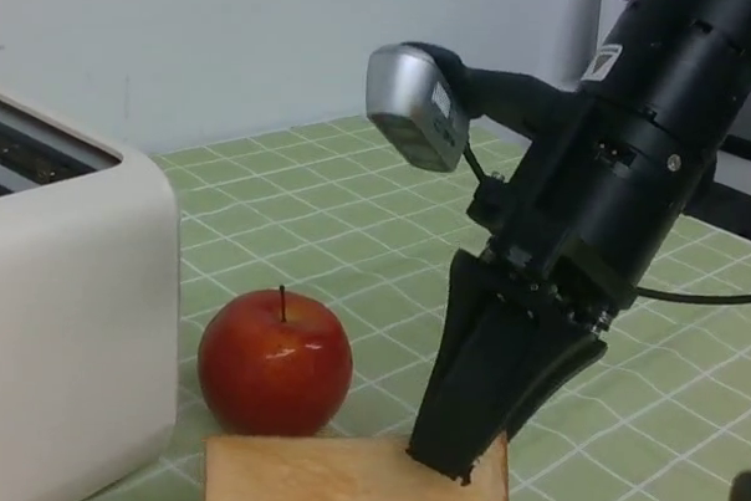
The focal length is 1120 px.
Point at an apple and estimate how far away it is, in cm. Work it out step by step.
Pixel: (275, 362)
Endpoints: (197, 361), (352, 361)
Size in pixels = 352 - 197 = 155 px
Physical size ≈ 8.0 cm
Depth = focal length × physical size / size in pixels = 1120 × 8.0 / 155 = 57.8 cm
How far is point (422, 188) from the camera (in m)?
0.98
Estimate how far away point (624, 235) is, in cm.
38.7
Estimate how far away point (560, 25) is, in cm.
130.9
